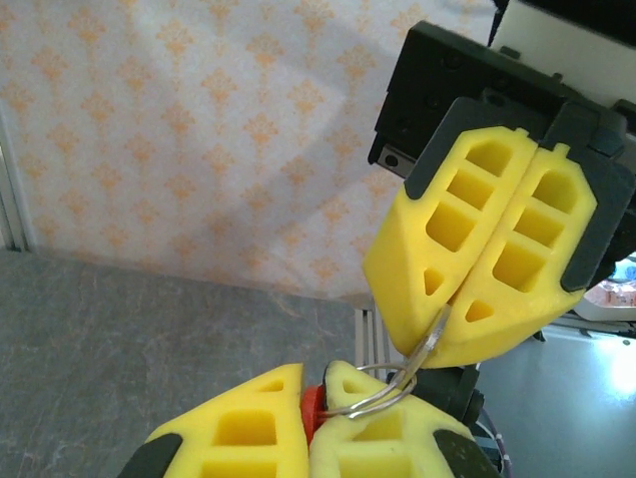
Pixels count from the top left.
Prompt: The point at (342, 61) or the point at (54, 135): which one is nearer the camera? Answer in a sentence.
Response: Looking at the point at (342, 61) and the point at (54, 135), the camera sits closer to the point at (342, 61).

Prompt: Report the depth value at the point at (552, 228). A rough figure will do. Answer in a sentence.
Response: The depth at the point at (552, 228) is 98 mm.

Prompt: For this image, determine the depth of the point at (158, 159). A rough figure will do. Answer in a sentence.
Response: The point at (158, 159) has a depth from the camera of 698 mm.

Prompt: Along the viewing direction, how far away is the point at (581, 105)? A rough figure will do. Answer in a sentence.
Response: From where the picture was taken, the point at (581, 105) is about 111 mm away.

Prompt: what depth is the point at (539, 20) at
A rough figure will do. Answer in a sentence.
Response: The image puts the point at (539, 20) at a depth of 119 mm.

Prompt: Could you check if the point at (402, 165) is closer to the camera than 200 mm?
Response: yes

